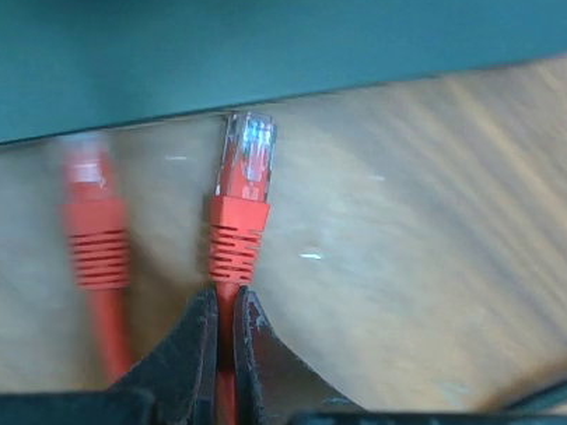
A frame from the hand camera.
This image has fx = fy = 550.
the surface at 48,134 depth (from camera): 12 centimeters
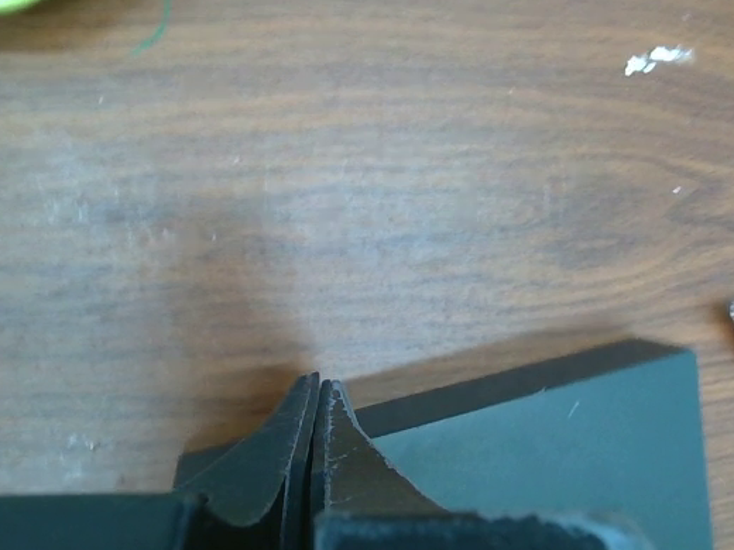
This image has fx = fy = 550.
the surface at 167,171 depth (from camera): 15 centimeters
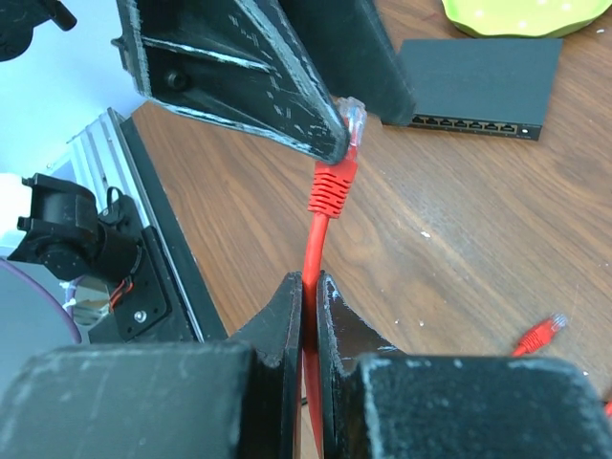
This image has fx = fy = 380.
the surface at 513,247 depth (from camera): 33 centimeters
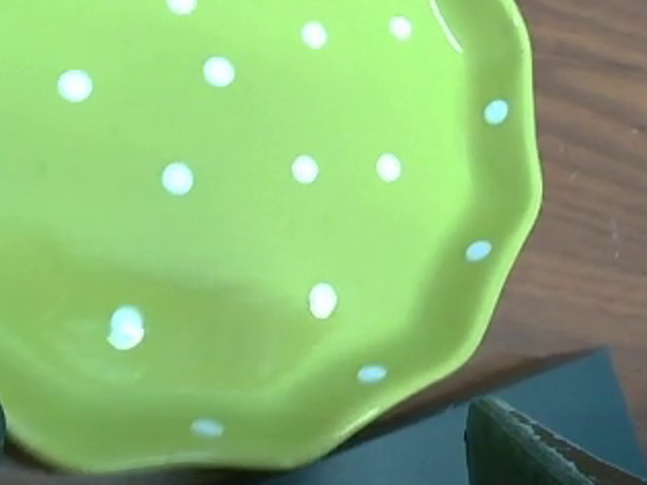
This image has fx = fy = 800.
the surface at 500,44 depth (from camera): 24 centimeters
